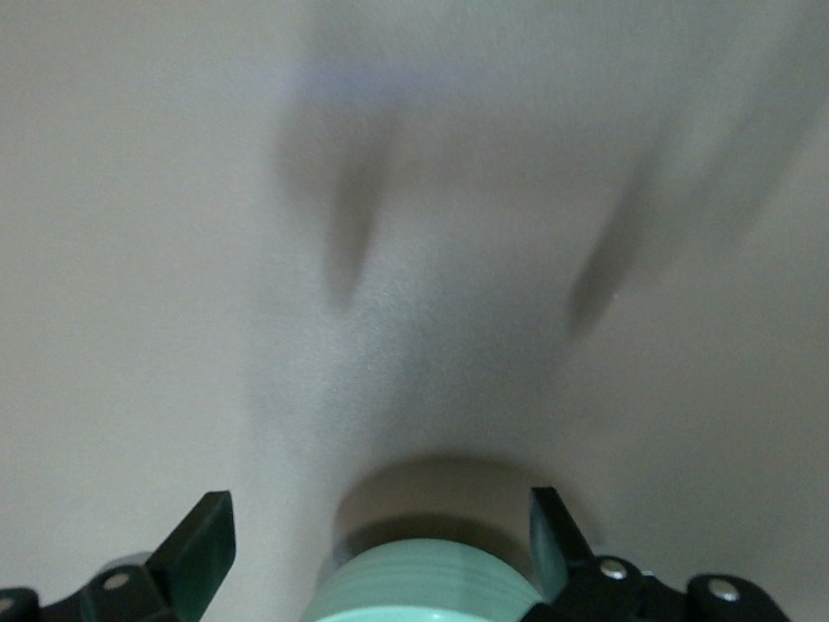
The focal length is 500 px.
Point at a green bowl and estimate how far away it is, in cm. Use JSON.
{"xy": [407, 579], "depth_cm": 21.1}
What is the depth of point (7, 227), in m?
0.192
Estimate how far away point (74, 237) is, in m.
0.191
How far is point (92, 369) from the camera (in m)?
0.222
